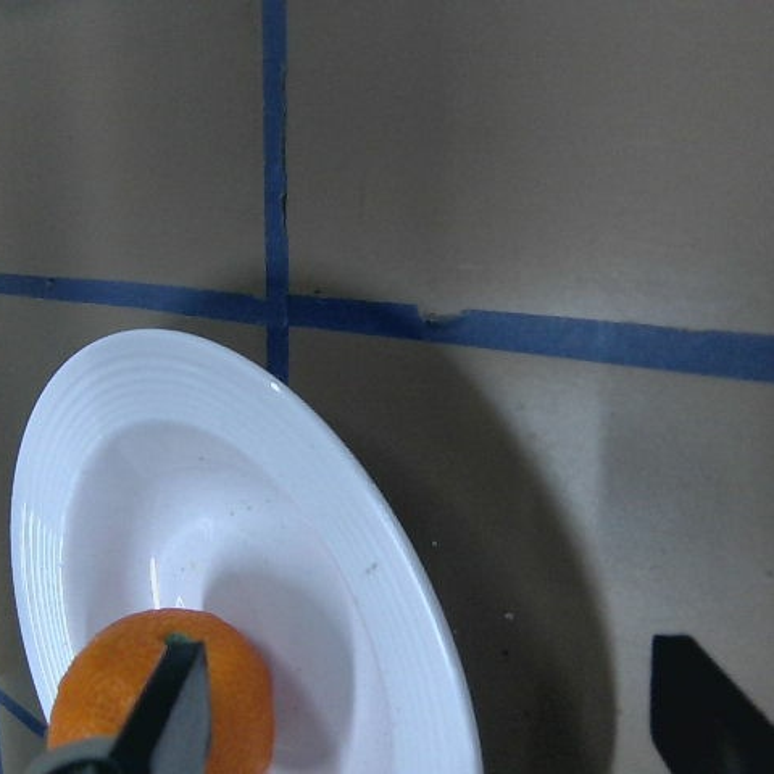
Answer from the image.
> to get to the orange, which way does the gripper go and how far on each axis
left: 93 mm, down: 36 mm, forward: 61 mm
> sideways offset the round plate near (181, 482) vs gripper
left: 78 mm
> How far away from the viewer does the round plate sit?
~259 mm
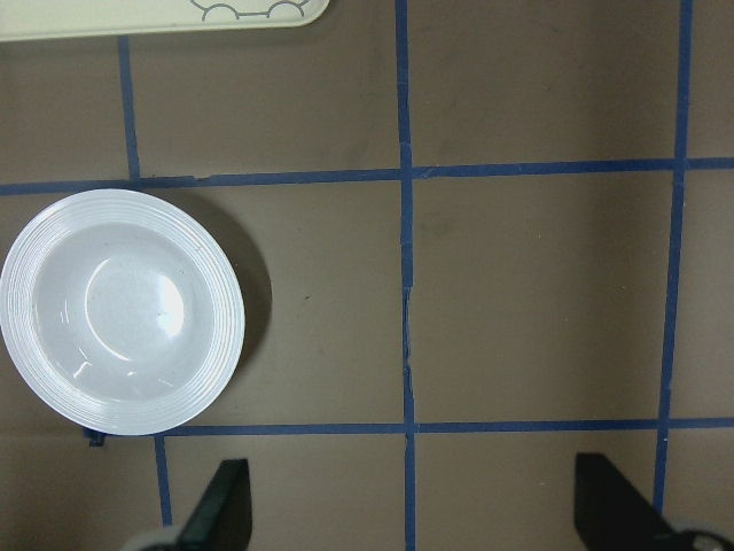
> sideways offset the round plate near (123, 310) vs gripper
left: 242 mm
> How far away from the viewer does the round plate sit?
~493 mm
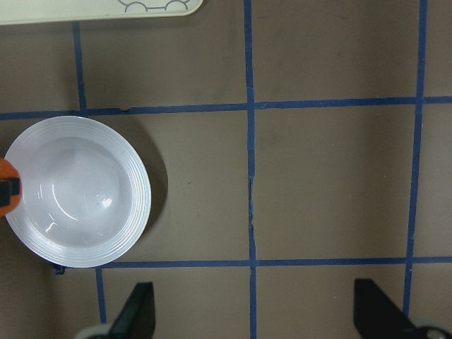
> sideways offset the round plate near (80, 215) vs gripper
left: 237 mm
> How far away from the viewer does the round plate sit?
~498 mm
